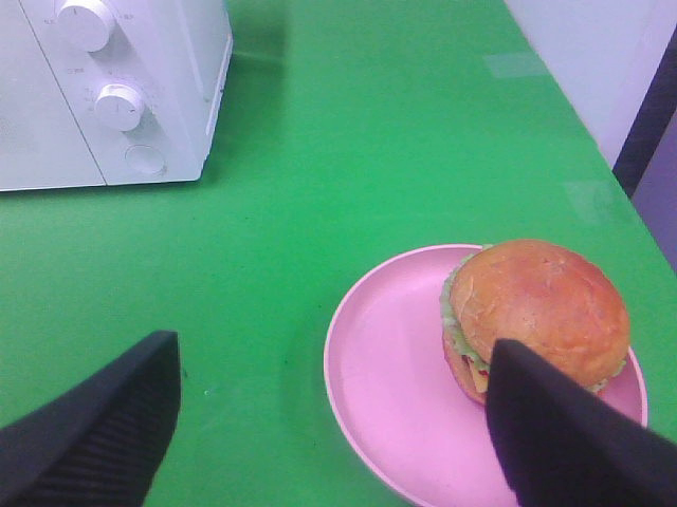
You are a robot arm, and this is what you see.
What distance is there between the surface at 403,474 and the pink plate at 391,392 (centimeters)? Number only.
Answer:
5.7
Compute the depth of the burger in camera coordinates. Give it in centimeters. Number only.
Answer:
30.9
